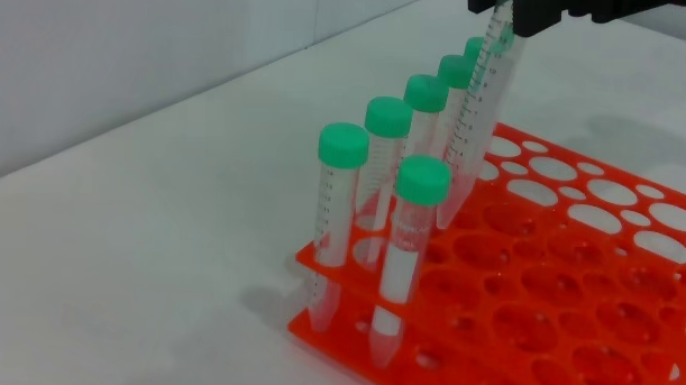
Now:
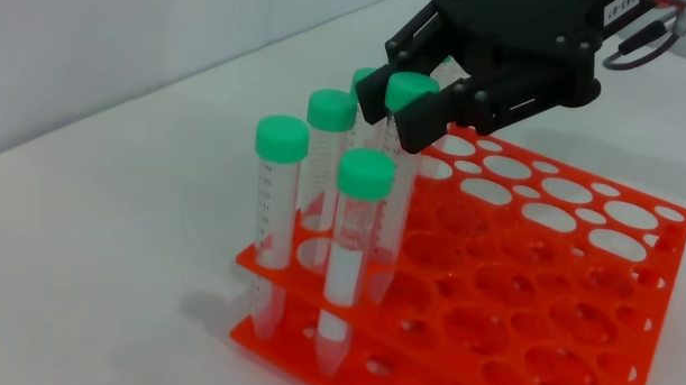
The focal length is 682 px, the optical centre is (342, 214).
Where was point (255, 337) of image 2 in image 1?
[311, 329]
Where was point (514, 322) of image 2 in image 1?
[562, 322]
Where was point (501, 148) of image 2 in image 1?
[546, 149]
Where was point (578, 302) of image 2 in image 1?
[621, 302]
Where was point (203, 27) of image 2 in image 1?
[255, 28]
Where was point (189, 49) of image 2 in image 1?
[241, 50]
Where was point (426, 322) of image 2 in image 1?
[474, 319]
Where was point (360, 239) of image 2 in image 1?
[416, 241]
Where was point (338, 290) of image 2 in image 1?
[393, 288]
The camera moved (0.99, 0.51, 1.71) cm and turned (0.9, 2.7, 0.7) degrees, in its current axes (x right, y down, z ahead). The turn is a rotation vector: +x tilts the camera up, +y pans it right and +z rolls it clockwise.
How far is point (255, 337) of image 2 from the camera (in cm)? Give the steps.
Same point in image 1: (311, 329)
Lens distortion: small
Without the rotation = (311, 329) rotated by (-0.9, -2.7, -0.7) degrees = (280, 341)
Disparity in x = 280 - 255 = 25 px
Pixels from centre = 280 - 342 = -62 px
Depth = (focal length * move right - pixels from centre * move ahead) / disparity = (682 * 0.99 - (-62) * 1.71) / 25 = (675.18 - (-106.02)) / 25 = 781.2 / 25 = 31.2 cm
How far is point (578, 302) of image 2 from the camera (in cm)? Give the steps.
Same point in image 1: (621, 302)
Lens distortion: small
Without the rotation = (621, 302) rotated by (-0.9, -2.7, -0.7) degrees = (586, 308)
Disparity in x = 586 - 578 = 8 px, too small to triangulate
Depth by eye ≈ 31.2 cm
